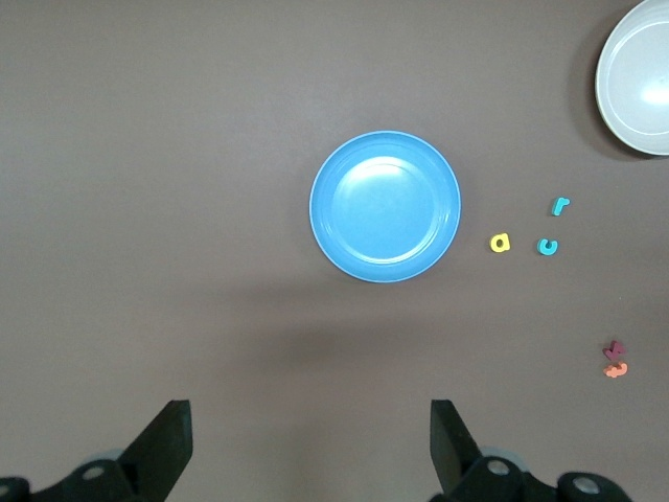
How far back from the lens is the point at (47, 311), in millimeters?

About 571 millimeters.

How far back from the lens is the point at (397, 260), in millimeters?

About 555 millimeters.

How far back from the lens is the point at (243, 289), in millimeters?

About 569 millimeters.

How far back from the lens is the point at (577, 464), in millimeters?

About 618 millimeters.

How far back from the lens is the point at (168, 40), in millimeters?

About 516 millimeters.

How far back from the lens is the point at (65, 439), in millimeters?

About 603 millimeters.

